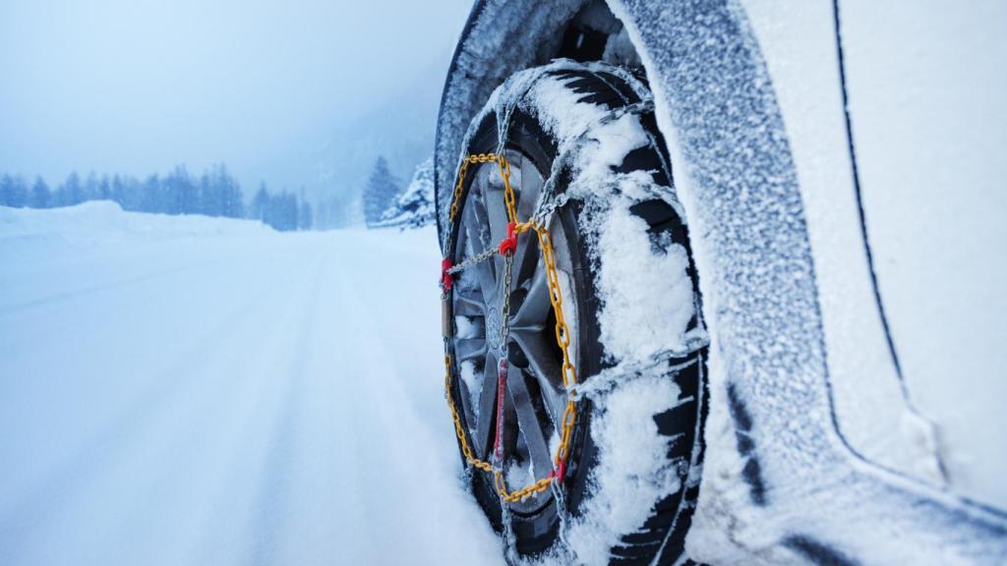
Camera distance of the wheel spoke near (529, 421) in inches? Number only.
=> 23.2
